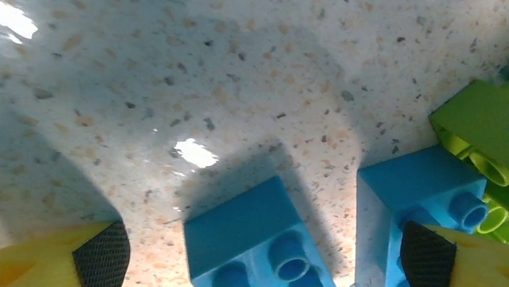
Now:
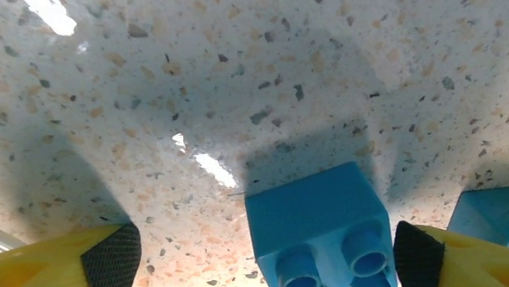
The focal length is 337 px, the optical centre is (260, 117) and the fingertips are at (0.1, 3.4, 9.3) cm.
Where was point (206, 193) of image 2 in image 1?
[143, 224]
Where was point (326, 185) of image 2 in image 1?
[252, 202]
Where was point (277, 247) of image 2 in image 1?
[209, 267]
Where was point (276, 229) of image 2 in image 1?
[208, 249]
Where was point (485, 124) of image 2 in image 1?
[390, 125]
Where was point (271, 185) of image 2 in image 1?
[204, 208]
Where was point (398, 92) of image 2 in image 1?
[302, 109]
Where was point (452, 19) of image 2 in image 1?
[336, 42]
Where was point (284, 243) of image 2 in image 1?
[215, 262]
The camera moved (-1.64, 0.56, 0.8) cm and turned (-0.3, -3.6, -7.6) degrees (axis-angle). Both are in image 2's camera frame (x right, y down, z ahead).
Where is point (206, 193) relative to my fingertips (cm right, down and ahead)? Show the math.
Same point in image 1: (143, 224)
Lens distortion: small
Without the rotation = (143, 224) rotated by (0.3, 3.6, 7.6) degrees = (154, 205)
Parallax in x = 154 - 206 = -52 px
Pixels from centre = 154 - 260 = -106 px
Depth = (focal length * move right - pixels from centre * move ahead) / parallax = (337 * (-1.64) - (-106) * 0.8) / (-52) = (-552.68 - (-84.8)) / (-52) = -467.88 / (-52) = 9.0 cm
Right of the camera = (x - centre x) * depth / focal length = (206 - 260) * 9.0 / 337 = -1.4 cm
Down from the camera = (y - centre y) * depth / focal length = (193 - 117) * 9.0 / 337 = 2.0 cm
From the fingertips = (right, down, depth) - fingertips = (-1.4, 2.0, 9.0) - (0.1, 3.4, 9.3) = (-1.5, -1.4, -0.3) cm
Would the fingertips close on that exact spot? maybe
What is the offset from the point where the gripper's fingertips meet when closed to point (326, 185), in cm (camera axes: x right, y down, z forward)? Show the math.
Same point in image 1: (252, 202)
Lens distortion: small
Without the rotation = (252, 202) rotated by (0.3, 3.6, 7.6) degrees = (262, 200)
Parallax in x = 262 - 326 = -64 px
Pixels from centre = 262 - 260 = 2 px
Depth = (focal length * move right - pixels from centre * move ahead) / parallax = (337 * (-1.64) - 2 * 0.8) / (-64) = (-552.68 - 1.6) / (-64) = -554.28 / (-64) = 8.7 cm
Right of the camera = (x - centre x) * depth / focal length = (326 - 260) * 8.7 / 337 = 1.7 cm
Down from the camera = (y - centre y) * depth / focal length = (185 - 117) * 8.7 / 337 = 1.8 cm
From the fingertips = (right, down, depth) - fingertips = (1.7, 1.8, 8.7) - (0.1, 3.4, 9.3) = (1.6, -1.6, -0.6) cm
Would the fingertips close on that exact spot? maybe
